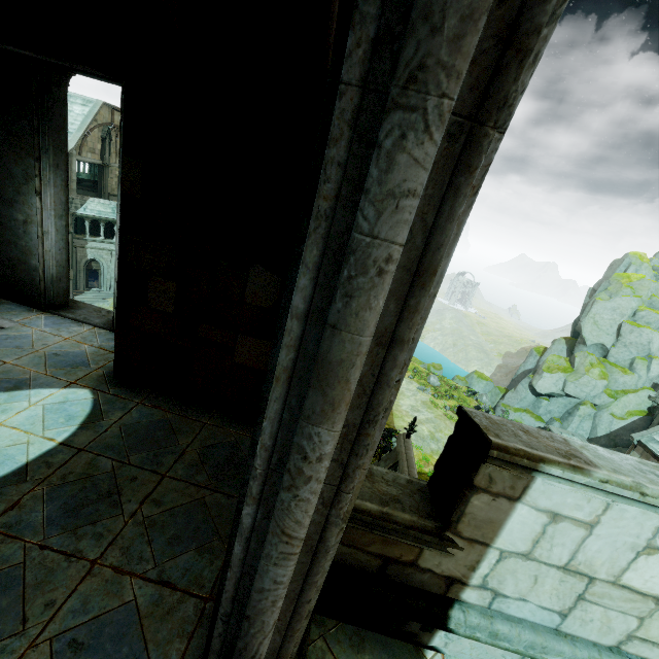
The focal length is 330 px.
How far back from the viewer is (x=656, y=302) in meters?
32.8

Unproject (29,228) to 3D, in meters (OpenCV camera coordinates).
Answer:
(-4.95, -1.67, 5.43)

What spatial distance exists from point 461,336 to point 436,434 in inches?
2046

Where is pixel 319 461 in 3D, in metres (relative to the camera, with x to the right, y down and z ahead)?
(-0.03, 0.47, 1.17)

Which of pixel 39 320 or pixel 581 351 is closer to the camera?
pixel 39 320

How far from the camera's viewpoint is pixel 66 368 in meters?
4.66

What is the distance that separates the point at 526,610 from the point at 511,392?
136 feet

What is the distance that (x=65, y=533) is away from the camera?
9.03ft

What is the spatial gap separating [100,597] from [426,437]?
31133 millimetres

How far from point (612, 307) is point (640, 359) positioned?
5794 mm

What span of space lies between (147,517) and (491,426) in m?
3.10

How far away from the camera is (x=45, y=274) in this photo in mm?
5707

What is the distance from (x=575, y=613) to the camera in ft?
7.75

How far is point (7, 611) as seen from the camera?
2234mm

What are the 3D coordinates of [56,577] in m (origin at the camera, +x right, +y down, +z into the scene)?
(-2.05, 1.86, 2.47)

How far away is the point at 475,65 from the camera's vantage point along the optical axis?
0.78 meters

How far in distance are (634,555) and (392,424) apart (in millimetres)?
29606

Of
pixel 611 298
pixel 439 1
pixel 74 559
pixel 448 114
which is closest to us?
pixel 439 1

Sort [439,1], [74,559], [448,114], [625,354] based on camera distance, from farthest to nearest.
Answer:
[625,354], [74,559], [448,114], [439,1]

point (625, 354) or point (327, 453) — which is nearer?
point (327, 453)

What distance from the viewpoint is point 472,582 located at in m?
2.38

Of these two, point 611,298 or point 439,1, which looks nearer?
point 439,1

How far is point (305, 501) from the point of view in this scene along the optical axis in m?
1.24
